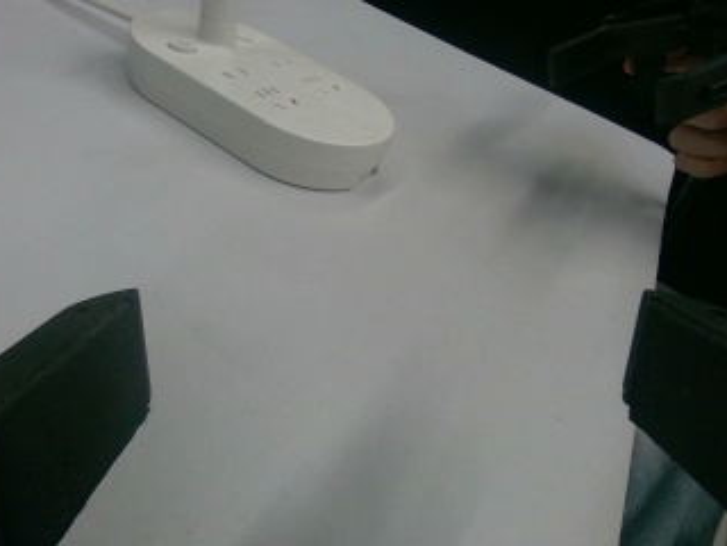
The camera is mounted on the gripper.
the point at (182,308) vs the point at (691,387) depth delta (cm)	11
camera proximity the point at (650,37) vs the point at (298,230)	point at (298,230)
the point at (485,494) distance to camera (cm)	17
